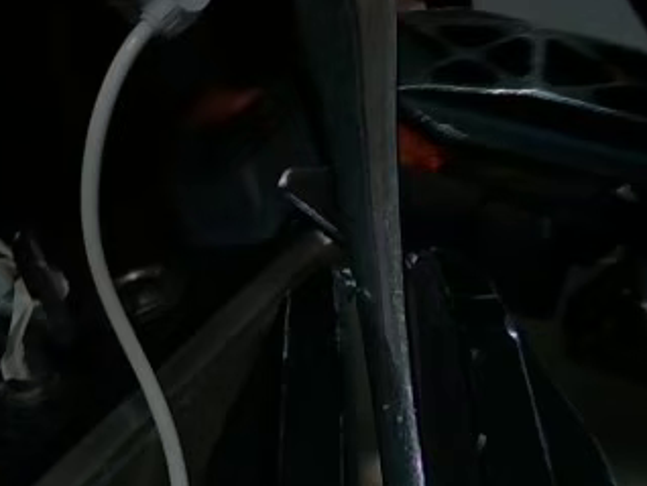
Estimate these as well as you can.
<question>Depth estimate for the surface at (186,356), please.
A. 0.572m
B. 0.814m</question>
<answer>A</answer>
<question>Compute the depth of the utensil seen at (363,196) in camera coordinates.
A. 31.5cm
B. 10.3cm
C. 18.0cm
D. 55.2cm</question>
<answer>B</answer>
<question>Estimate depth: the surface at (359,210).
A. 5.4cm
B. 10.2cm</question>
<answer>B</answer>
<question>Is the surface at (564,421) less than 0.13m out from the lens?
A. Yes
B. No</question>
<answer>A</answer>
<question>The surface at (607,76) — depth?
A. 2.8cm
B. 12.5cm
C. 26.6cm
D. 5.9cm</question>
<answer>B</answer>
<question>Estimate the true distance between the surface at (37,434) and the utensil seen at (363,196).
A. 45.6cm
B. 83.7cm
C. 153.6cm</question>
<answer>A</answer>
